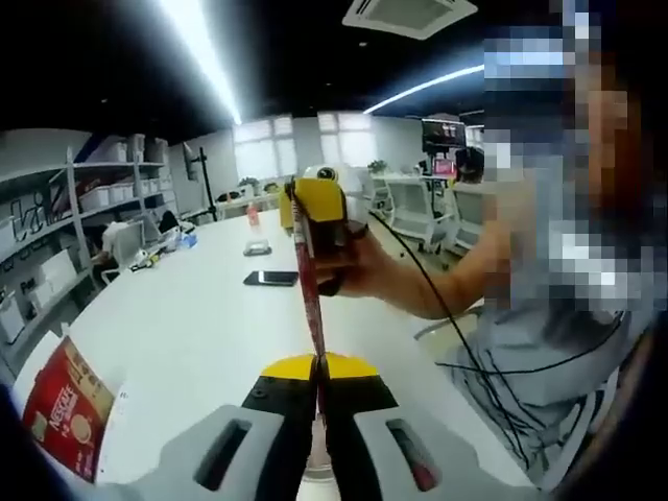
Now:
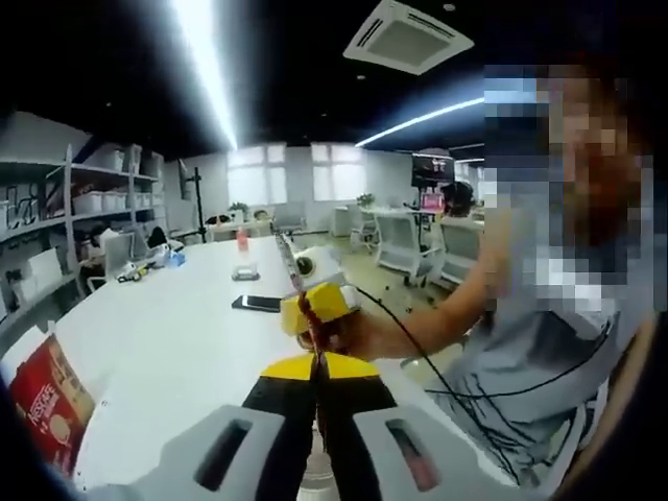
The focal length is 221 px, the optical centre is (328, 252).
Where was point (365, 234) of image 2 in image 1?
[377, 201]
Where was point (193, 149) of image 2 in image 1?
[197, 130]
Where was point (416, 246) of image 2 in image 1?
[430, 213]
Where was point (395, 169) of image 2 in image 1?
[405, 135]
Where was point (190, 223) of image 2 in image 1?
[200, 203]
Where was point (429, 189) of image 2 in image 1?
[440, 154]
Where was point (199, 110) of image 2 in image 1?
[199, 91]
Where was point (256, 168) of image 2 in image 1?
[263, 142]
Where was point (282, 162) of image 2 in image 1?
[290, 133]
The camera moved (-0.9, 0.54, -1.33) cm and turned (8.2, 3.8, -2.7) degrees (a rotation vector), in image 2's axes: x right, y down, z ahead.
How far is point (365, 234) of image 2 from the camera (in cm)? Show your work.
Match in image 1: (377, 201)
Lens distortion: small
With the camera's turn undone = (377, 201) rotated by (-8.2, -3.8, 2.7) degrees = (362, 236)
Disparity in x = 362 - 365 = -3 px, too small to triangulate
Depth by eye: about 392.3 cm
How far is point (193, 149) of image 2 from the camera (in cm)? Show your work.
Match in image 1: (197, 130)
Lens distortion: too large to triangulate
Depth by eye: about 395.4 cm
